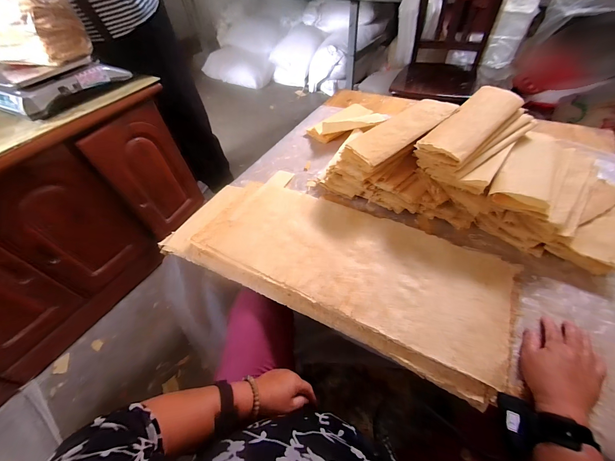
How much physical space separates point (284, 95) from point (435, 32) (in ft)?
4.283

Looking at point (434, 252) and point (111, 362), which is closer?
point (434, 252)

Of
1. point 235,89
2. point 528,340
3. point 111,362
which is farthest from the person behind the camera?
point 235,89

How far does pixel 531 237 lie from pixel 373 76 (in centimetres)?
211.1

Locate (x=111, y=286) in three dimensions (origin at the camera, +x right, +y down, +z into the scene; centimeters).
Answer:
(-83.5, 23.8, 111.7)

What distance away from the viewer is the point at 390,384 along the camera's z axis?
861 millimetres

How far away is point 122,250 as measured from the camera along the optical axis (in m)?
1.111

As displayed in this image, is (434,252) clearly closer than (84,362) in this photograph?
Yes

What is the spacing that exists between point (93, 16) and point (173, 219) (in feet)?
2.414

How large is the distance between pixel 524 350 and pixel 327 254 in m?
0.393

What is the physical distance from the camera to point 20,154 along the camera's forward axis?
2.354ft

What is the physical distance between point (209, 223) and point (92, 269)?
70.9 centimetres

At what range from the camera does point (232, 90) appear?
2.436 m

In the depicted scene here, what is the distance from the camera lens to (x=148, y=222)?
3.607 ft

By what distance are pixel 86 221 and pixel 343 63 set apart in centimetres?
201.2

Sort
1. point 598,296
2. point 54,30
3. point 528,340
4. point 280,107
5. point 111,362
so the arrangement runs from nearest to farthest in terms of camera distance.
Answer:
1. point 528,340
2. point 598,296
3. point 54,30
4. point 111,362
5. point 280,107

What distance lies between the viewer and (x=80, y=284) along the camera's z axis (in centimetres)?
102.3

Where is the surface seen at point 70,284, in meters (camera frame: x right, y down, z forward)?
(-0.899, 0.206, 0.997)

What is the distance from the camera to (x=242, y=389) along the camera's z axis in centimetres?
44.3

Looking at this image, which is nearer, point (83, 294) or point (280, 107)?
point (83, 294)

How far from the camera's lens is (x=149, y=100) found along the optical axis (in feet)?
3.080

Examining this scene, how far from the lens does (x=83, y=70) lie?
2.676 ft

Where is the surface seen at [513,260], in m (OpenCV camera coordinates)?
(0.471, 0.068, 0.600)
